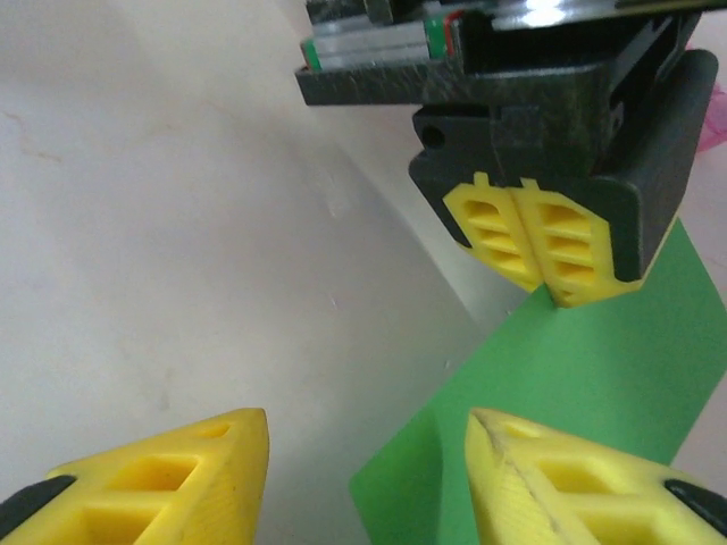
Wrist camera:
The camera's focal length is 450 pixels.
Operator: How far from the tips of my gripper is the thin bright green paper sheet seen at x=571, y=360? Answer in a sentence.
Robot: The straight-line distance between the gripper tips and the thin bright green paper sheet is 3.4 inches.
